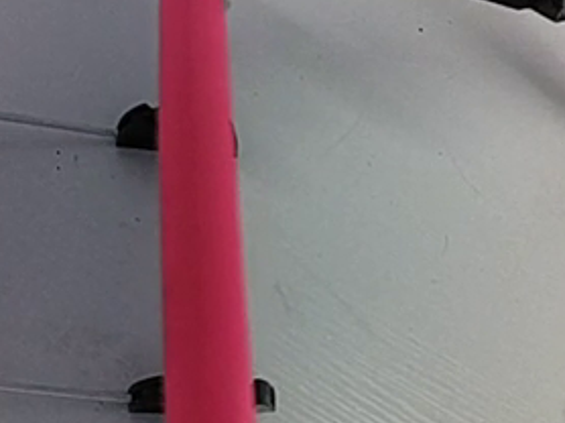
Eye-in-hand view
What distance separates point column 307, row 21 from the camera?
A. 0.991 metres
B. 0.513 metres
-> B
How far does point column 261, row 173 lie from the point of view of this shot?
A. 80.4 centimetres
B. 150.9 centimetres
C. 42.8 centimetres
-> C
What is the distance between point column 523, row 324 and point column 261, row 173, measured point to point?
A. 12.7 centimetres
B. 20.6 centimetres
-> B
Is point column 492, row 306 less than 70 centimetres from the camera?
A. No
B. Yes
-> B
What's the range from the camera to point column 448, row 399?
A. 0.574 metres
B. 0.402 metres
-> B
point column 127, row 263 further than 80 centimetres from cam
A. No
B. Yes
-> A
